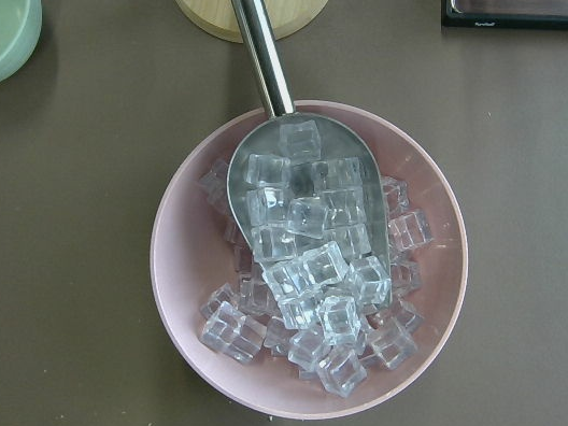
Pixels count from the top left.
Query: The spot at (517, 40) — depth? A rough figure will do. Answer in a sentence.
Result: The estimated depth of the spot at (517, 40) from the camera is 41 centimetres.
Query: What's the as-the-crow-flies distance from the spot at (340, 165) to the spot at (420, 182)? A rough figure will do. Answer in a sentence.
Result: A string stretched from the spot at (340, 165) to the spot at (420, 182) would measure 6 centimetres.
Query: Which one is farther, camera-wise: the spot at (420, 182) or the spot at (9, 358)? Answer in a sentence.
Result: Out of the spot at (420, 182) and the spot at (9, 358), the one further from the camera is the spot at (9, 358).
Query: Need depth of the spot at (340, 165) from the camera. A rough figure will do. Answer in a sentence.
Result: Looking through the camera, the spot at (340, 165) is about 32 centimetres away.
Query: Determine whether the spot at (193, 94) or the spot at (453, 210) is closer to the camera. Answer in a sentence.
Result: In the comparison between the spot at (193, 94) and the spot at (453, 210), the closer to the camera is the spot at (453, 210).
